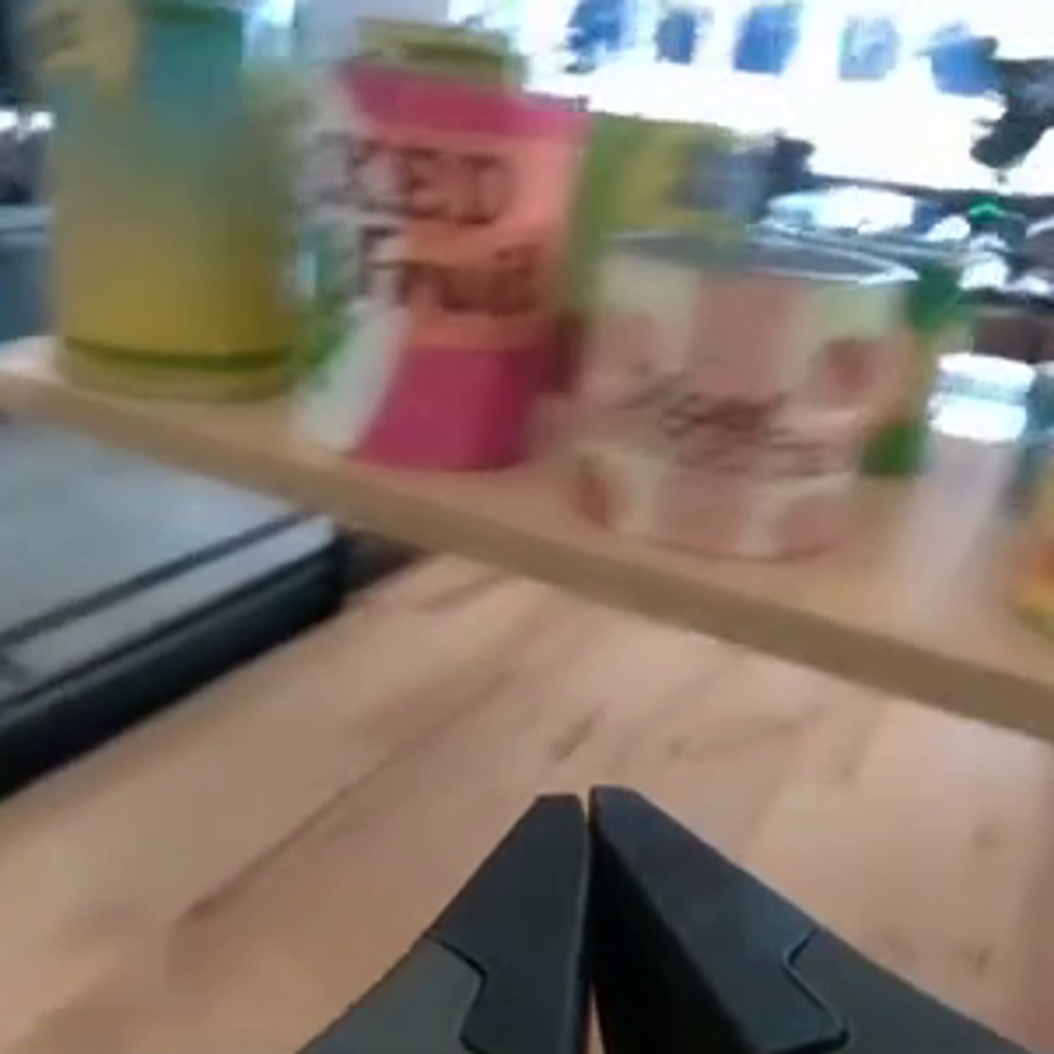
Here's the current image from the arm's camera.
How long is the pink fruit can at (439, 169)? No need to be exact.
0.08 metres.
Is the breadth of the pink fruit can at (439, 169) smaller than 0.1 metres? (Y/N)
Y.
